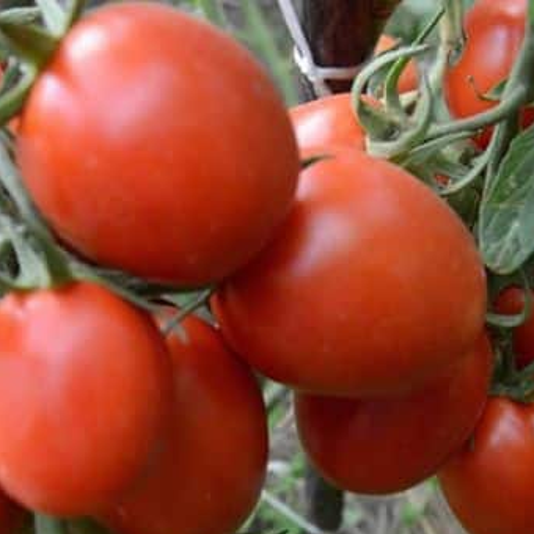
The breadth of the ripe red tomato located at <357, 286> is about 5.6 centimeters.
In this image, the depth of the ripe red tomato located at <357, 286> is roughly 35.7 centimeters.
